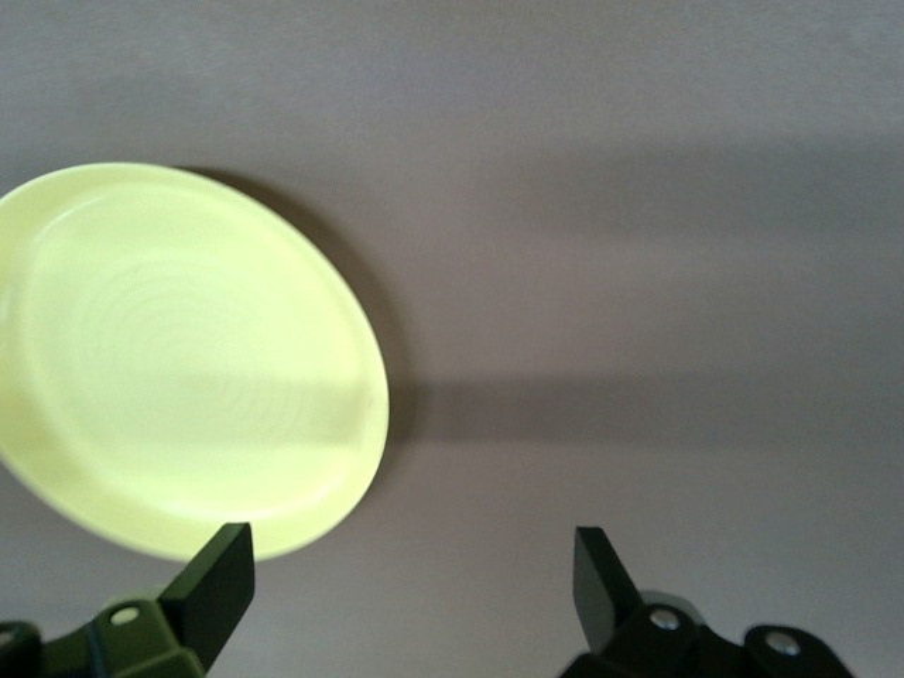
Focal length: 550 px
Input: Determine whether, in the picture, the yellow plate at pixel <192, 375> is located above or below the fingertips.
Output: In the picture, the yellow plate at pixel <192, 375> is above the fingertips.
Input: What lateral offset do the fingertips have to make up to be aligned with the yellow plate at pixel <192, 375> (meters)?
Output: The left-right offset of the yellow plate at pixel <192, 375> with respect to the end effector is 0.105 meters left.
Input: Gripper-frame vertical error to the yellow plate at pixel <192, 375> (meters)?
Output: For the arm to point straight at the yellow plate at pixel <192, 375>, its up/down shift in the gripper's own frame is 0.036 meters up.
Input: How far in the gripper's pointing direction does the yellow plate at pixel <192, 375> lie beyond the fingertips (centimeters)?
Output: Ignoring sideways offset, the yellow plate at pixel <192, 375> is ahead of the fingertips along the approach axis by 8.2 centimeters.
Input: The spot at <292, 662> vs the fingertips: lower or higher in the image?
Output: The spot at <292, 662> is lower in the image.
